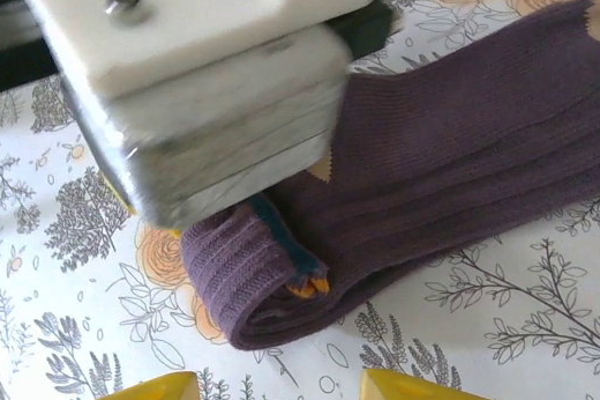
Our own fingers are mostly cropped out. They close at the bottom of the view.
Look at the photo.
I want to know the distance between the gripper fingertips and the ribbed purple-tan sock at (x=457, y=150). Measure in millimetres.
128
